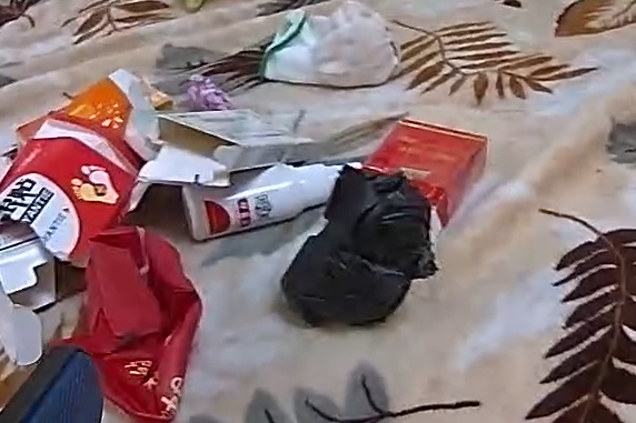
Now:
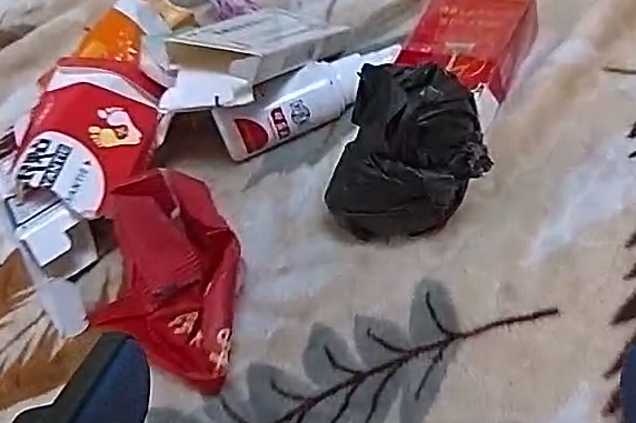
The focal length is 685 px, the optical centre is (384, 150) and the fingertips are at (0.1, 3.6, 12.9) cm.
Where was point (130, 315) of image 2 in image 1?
[89, 352]
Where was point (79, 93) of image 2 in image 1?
[66, 146]
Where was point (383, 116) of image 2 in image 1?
[351, 213]
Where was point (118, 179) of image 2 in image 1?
[93, 230]
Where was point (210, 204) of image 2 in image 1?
[179, 268]
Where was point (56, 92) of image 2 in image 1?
[43, 141]
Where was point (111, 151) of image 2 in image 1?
[89, 205]
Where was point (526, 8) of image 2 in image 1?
[477, 148]
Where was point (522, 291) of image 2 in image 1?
[448, 384]
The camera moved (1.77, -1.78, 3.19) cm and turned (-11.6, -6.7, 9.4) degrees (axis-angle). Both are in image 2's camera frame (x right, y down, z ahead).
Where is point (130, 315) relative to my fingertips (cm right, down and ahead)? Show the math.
Same point in image 1: (89, 352)
Lens distortion: too large to triangulate
Depth: about 23.9 cm
Right of the camera: about -9.5 cm
Down from the camera: about 6.2 cm
Offset = (right, down, depth) - fingertips = (-9.5, 6.2, 23.9) - (0.1, 3.6, 12.9) = (-9.6, 2.6, 11.0) cm
Is that point where the fingertips would close? no
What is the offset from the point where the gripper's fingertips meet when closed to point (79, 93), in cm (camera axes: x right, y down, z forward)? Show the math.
Same point in image 1: (66, 146)
Lens distortion: noticeable, but triangulation still works here
Corrected for the turn = (66, 146) rotated by (11.6, 6.7, -9.4) degrees = (147, 54)
Disparity in x = 147 - 79 = 68 px
Pixels from centre = 147 - 384 = -237 px
Depth = (focal length * move right - pixels from centre * move ahead) / disparity = (685 * 1.77 - (-237) * 3.19) / 68 = (1212.45 - (-756.03)) / 68 = 1968.48 / 68 = 28.9 cm
Right of the camera: about -13.9 cm
Down from the camera: about -2.6 cm
Offset = (right, down, depth) - fingertips = (-13.9, -2.6, 28.9) - (0.1, 3.6, 12.9) = (-14.0, -6.2, 16.0) cm
Is that point where the fingertips would close? no
